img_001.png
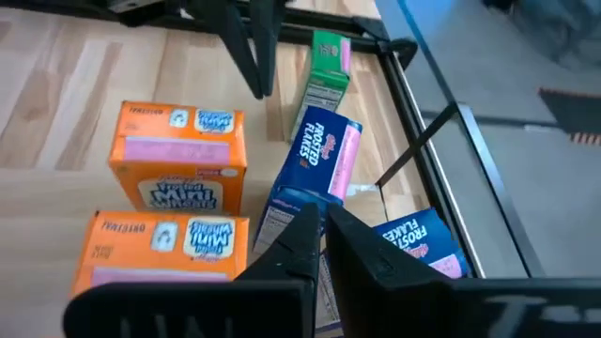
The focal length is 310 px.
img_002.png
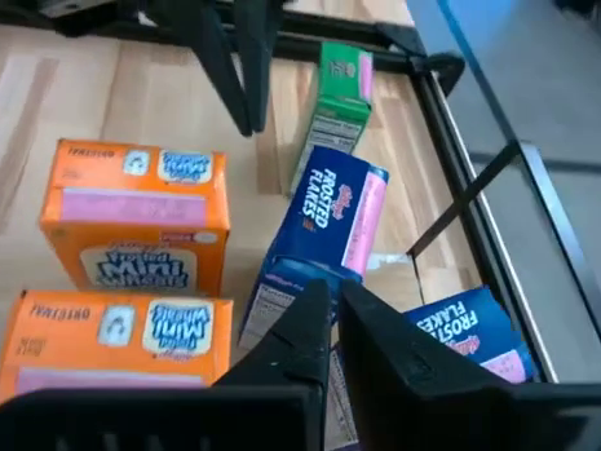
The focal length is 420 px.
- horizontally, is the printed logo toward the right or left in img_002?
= left
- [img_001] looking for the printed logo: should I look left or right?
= left
